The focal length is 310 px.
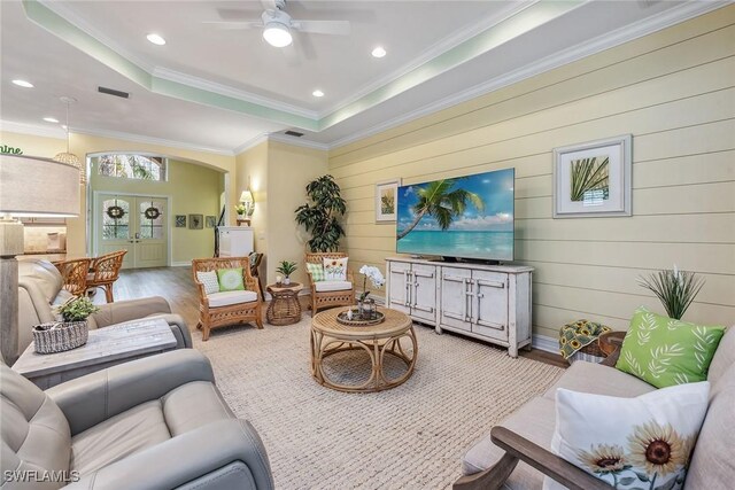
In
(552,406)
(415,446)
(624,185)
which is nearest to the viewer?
(552,406)

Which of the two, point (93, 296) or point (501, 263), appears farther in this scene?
point (93, 296)

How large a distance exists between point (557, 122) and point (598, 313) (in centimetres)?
193

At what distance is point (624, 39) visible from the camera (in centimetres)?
275

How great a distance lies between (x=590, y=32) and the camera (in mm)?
2789

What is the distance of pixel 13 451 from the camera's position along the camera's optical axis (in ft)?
2.57

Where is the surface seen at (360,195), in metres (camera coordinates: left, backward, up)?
(0.13, -5.64, 0.89)

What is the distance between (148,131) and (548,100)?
6.11 meters

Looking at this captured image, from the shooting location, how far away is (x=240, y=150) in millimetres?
6578

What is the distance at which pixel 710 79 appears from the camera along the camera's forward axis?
2.40 meters

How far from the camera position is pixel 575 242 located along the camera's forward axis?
10.1 ft

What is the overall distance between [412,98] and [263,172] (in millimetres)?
3032

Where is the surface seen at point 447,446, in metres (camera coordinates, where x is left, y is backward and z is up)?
(-0.47, -1.84, -1.19)

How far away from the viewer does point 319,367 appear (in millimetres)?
2551

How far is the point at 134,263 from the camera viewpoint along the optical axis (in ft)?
32.3

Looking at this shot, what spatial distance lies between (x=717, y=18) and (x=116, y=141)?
25.2 feet

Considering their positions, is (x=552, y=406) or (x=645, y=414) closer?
(x=645, y=414)

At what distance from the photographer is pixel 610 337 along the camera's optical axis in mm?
2268

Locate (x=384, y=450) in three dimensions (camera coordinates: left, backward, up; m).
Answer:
(-0.10, -1.81, -1.19)

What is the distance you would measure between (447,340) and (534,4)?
3336 mm

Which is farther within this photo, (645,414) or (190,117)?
(190,117)

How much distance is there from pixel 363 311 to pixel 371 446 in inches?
43.5

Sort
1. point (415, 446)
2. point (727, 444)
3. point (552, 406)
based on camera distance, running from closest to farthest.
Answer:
point (727, 444)
point (552, 406)
point (415, 446)
